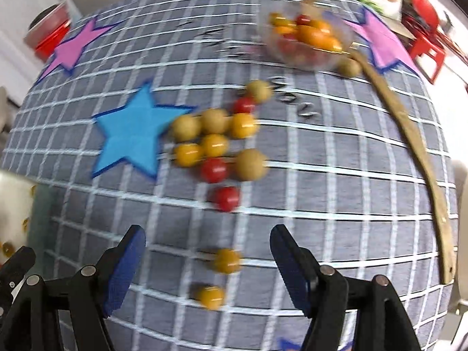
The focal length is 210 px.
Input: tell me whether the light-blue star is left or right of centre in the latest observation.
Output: Left.
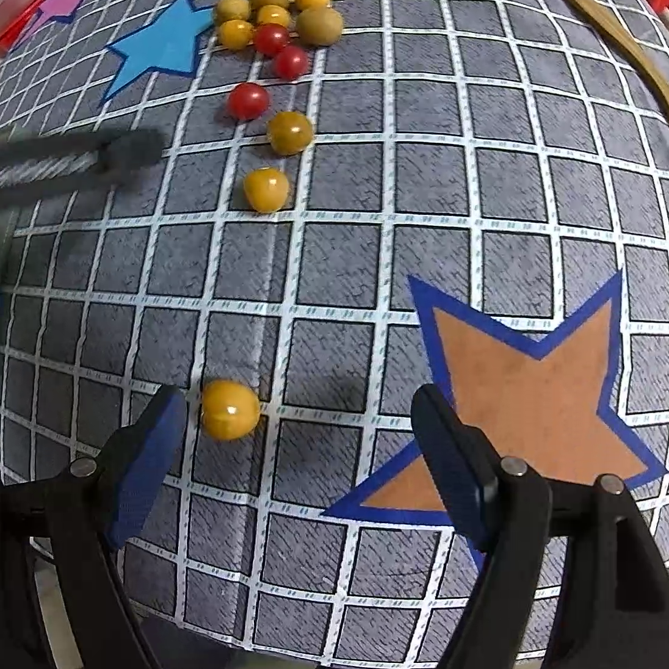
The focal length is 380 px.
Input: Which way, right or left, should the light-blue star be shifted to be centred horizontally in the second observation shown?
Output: Right.
